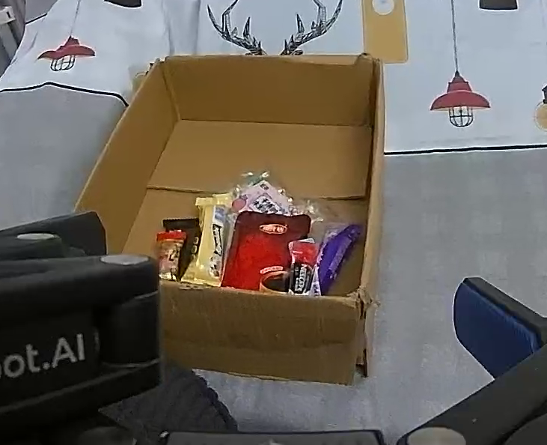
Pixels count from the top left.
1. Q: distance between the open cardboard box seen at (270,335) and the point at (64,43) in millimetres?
485mm
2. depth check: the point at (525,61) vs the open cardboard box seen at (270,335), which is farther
The point at (525,61)
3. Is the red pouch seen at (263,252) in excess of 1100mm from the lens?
Nope
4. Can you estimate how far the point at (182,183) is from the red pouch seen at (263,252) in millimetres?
177mm
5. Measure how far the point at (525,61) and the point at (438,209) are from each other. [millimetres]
260mm
